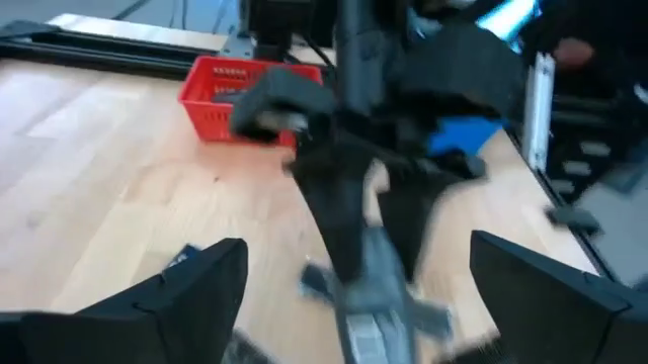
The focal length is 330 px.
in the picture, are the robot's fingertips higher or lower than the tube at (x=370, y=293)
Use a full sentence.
In the picture, the robot's fingertips appear higher than the tube at (x=370, y=293).
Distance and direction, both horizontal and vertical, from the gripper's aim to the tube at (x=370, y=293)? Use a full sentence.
The horizontal and vertical correction to target the tube at (x=370, y=293) is 1.3 cm right and 5.7 cm down.
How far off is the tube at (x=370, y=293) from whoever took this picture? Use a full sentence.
The estimated depth of the tube at (x=370, y=293) from the camera is 17.2 cm.
